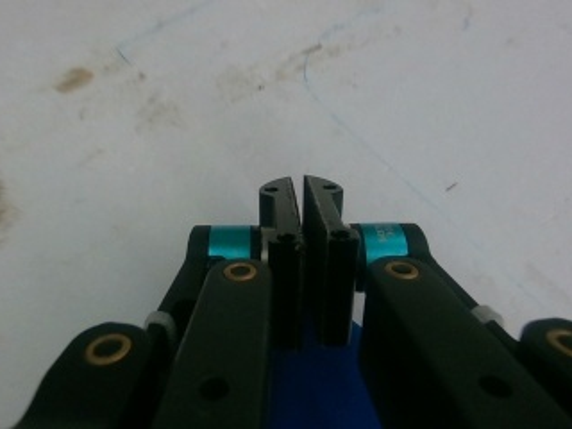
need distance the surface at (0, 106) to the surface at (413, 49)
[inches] 7.2 inches
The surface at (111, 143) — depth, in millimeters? 148 millimeters
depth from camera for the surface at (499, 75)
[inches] 7.1 inches
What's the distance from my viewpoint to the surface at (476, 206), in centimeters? 14.8 centimeters
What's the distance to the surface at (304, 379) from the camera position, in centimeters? 9.8 centimeters
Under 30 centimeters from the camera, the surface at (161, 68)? yes
